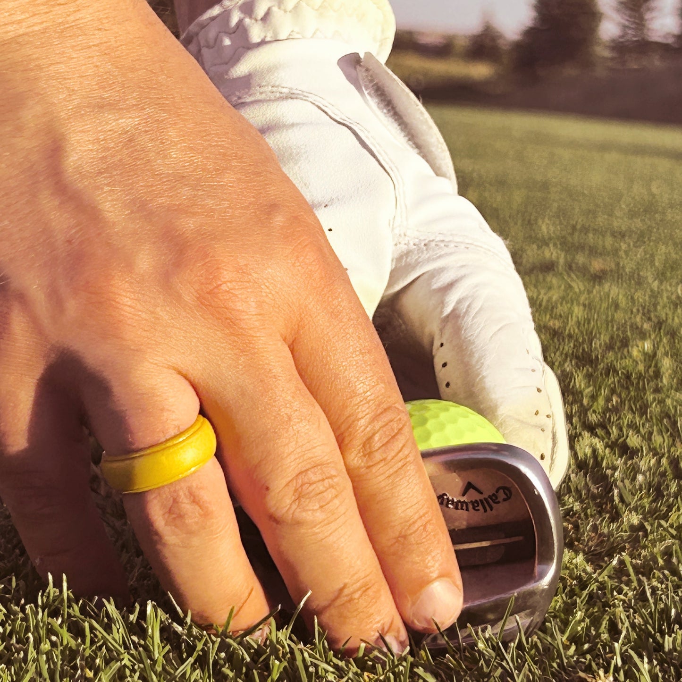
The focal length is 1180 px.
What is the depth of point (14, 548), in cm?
30.6
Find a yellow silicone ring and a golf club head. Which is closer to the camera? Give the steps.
Yellow silicone ring: pixel (161, 459), depth ≈ 24.3 cm
Golf club head: pixel (497, 535), depth ≈ 27.3 cm
Compare the depths: 24.3 < 27.3
Answer: yellow silicone ring
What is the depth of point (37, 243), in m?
0.25
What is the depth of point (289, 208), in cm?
26.6
